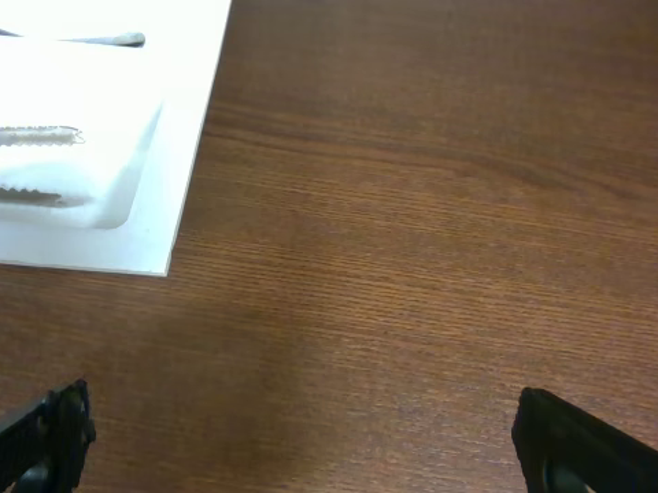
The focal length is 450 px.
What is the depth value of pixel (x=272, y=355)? Approx. 19.4 cm.
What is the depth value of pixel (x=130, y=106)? Approx. 21.8 cm.
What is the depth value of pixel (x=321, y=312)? Approx. 20.7 cm.
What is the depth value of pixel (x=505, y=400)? Approx. 19.7 cm.
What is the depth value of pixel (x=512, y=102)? Approx. 29.7 cm.
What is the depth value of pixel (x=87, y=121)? Approx. 22.5 cm.
